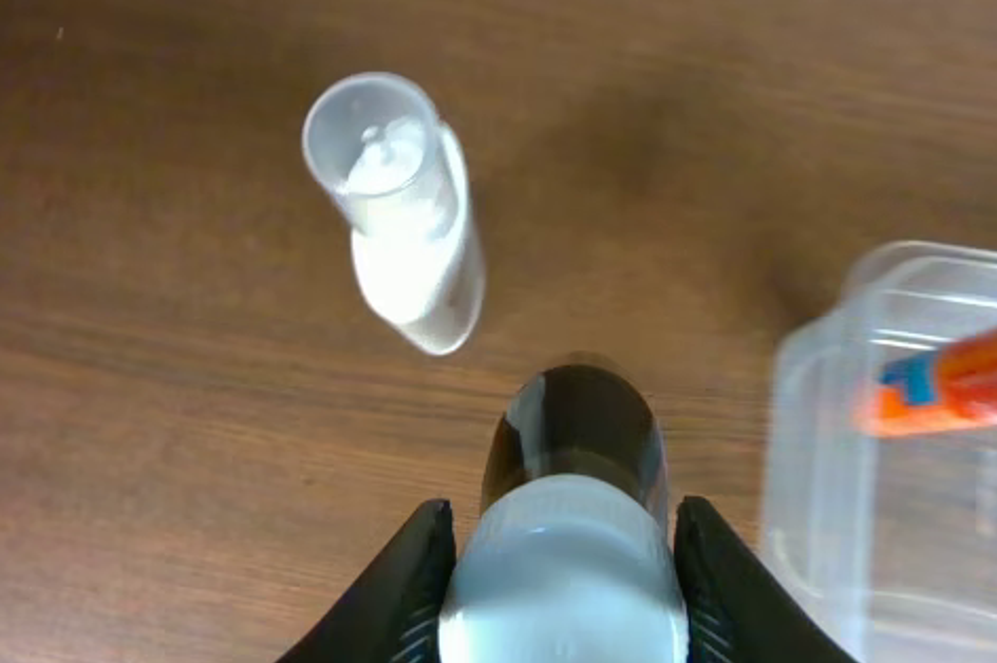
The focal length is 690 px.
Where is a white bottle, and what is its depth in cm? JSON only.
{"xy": [381, 144], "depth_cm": 15.0}
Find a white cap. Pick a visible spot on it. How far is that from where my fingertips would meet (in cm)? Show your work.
Where the fingertips would meet: pixel (565, 535), depth ≈ 9.5 cm
White cap: pixel (562, 600), depth ≈ 7.6 cm
Ahead = object depth - fingertip depth = 7.6 - 9.5 = -1.9 cm
Right of the fingertips ≈ 0.0 cm
Down from the fingertips ≈ 0.1 cm
Total distance = √(ahead² + right² + down²) = √((-1.9)² + 0.0² + 0.1²) = 1.9 cm
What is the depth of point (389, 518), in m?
0.270
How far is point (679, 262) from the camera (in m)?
0.297
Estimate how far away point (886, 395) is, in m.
0.252
